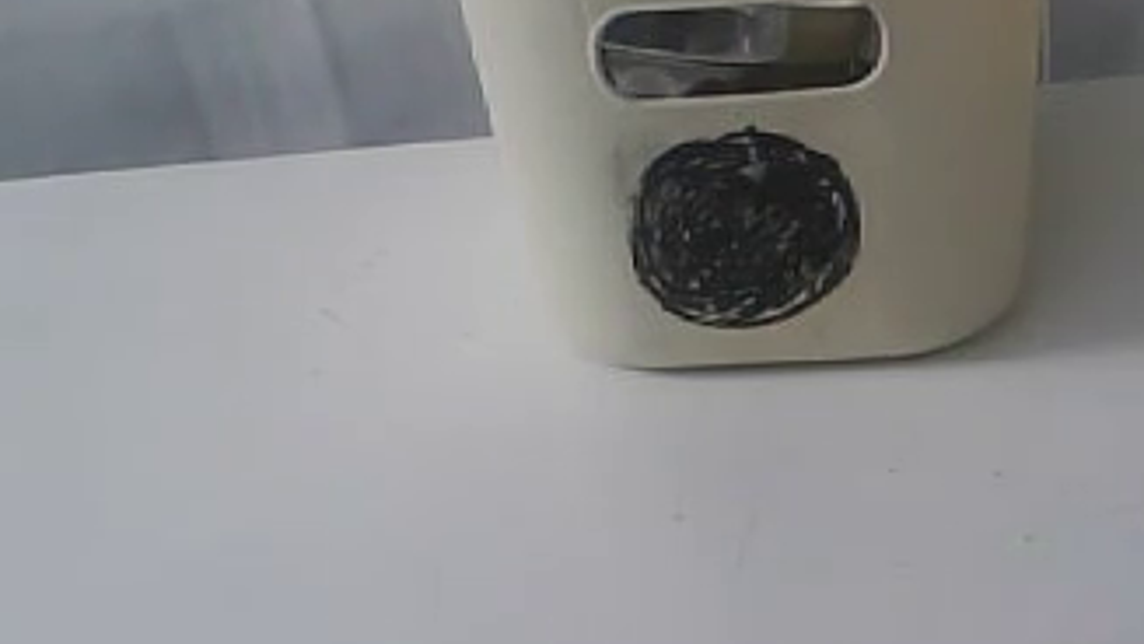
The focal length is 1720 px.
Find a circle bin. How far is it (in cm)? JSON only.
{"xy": [764, 106], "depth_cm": 47.0}
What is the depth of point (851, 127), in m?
0.472
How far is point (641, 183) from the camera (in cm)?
48.7
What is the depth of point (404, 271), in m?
0.618
